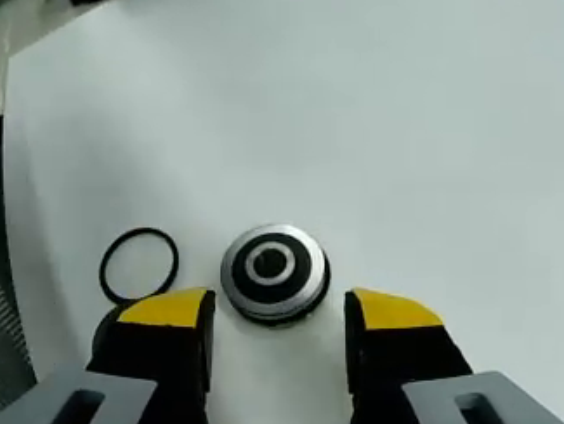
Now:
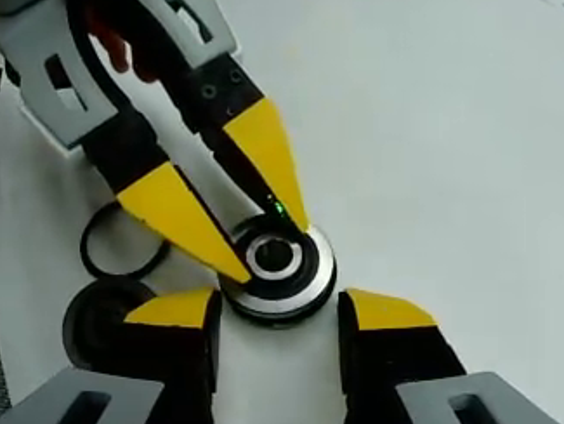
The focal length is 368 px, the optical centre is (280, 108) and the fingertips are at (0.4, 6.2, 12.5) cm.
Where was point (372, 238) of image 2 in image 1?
[364, 237]
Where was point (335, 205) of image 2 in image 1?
[327, 210]
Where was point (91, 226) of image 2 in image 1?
[107, 255]
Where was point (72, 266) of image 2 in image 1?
[93, 296]
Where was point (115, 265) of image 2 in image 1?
[133, 289]
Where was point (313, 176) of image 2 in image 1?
[304, 183]
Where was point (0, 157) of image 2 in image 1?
[13, 194]
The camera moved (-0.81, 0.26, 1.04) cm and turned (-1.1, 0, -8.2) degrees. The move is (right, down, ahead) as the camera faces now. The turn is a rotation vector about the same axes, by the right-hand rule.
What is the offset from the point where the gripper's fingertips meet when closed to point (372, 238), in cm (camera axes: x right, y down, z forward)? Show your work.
Match in image 1: (364, 237)
Lens distortion: small
Corrected for the turn = (364, 237) rotated by (1.1, 0, 8.2) degrees = (345, 240)
Disparity in x = 345 - 372 = -27 px
Pixels from centre = 345 - 280 = 65 px
Depth = (focal length · move right - pixels from centre · move ahead) / disparity = (368 · (-0.81) - 65 · 1.04) / (-27) = (-298.08 - 67.6) / (-27) = -365.68 / (-27) = 13.5 cm
Right of the camera ≈ 3.6 cm
Down from the camera ≈ 5.2 cm
Offset = (right, down, depth) - fingertips = (3.6, 5.2, 13.5) - (0.4, 6.2, 12.5) = (3.2, -1.0, 1.0) cm
Would the fingertips close on that exact spot? maybe
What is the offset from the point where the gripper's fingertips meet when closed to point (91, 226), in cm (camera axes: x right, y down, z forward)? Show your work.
Match in image 1: (107, 255)
Lens distortion: too large to triangulate
Estimated depth ≈ 15.0 cm
Right of the camera ≈ -8.9 cm
Down from the camera ≈ 5.6 cm
Offset = (right, down, depth) - fingertips = (-8.9, 5.6, 15.0) - (0.4, 6.2, 12.5) = (-9.3, -0.6, 2.5) cm
Would the fingertips close on that exact spot? no
